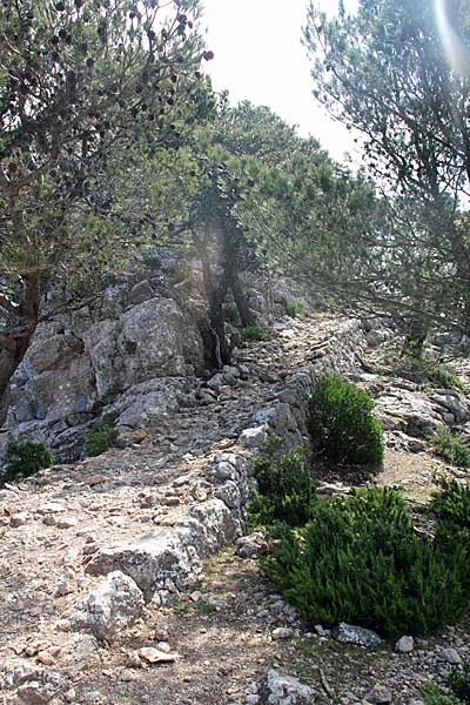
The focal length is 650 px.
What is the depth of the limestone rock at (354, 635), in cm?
465.2
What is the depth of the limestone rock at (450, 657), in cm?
448.0
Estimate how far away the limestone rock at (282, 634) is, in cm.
470.7
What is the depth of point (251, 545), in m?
6.29
